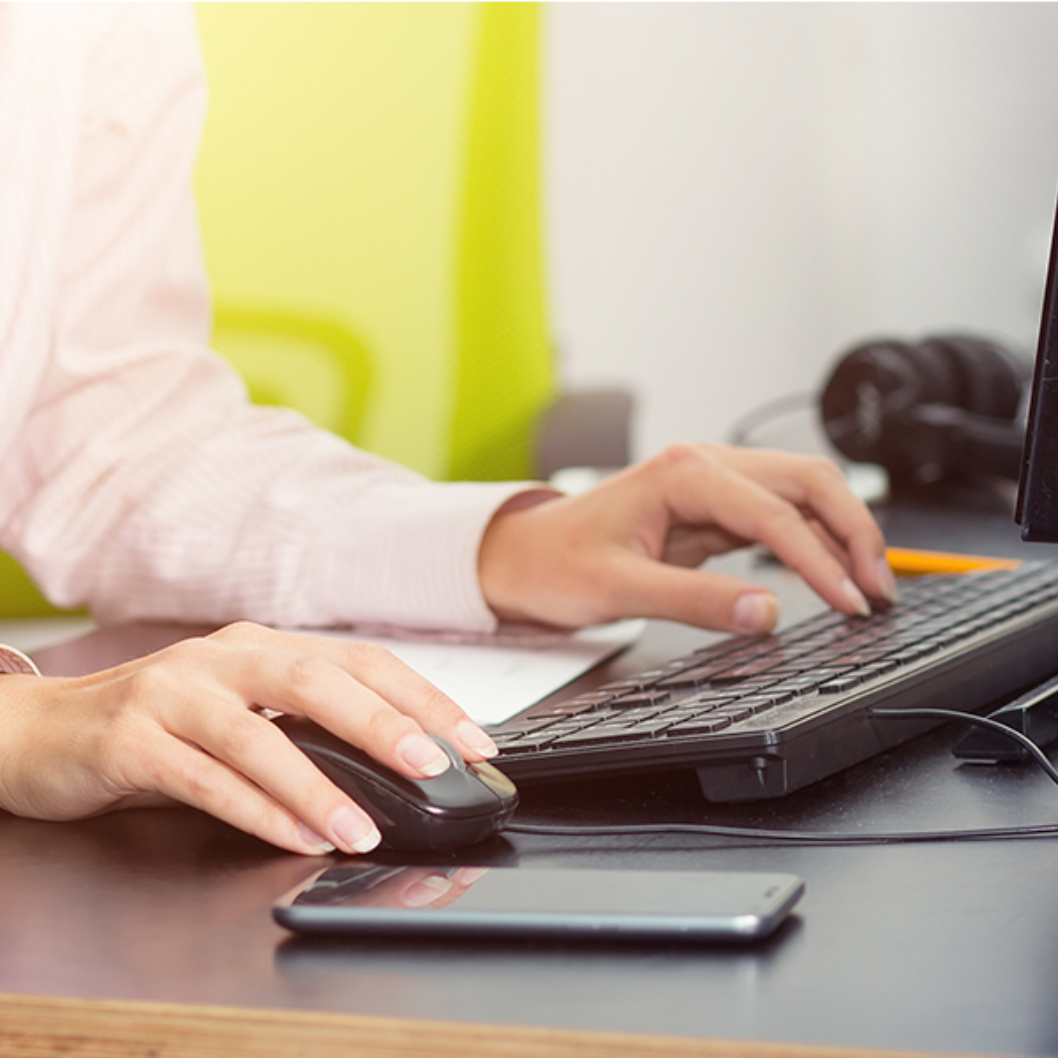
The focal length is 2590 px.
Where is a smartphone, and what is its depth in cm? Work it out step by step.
Position in the image: (540, 901)
Opposite edges: (272, 907), (794, 901)
Span in pixels = √((794 - 272)² + (907 - 901)²) = 522 px
Physical span ≈ 13.7 cm
Depth = focal length · physical span / span in pixels = 2590 · 13.7 / 522 = 68.0 cm
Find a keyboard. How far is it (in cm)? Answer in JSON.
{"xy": [838, 679], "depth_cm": 86.9}
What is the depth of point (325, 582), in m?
1.178
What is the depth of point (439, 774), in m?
0.757
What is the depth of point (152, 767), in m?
0.781
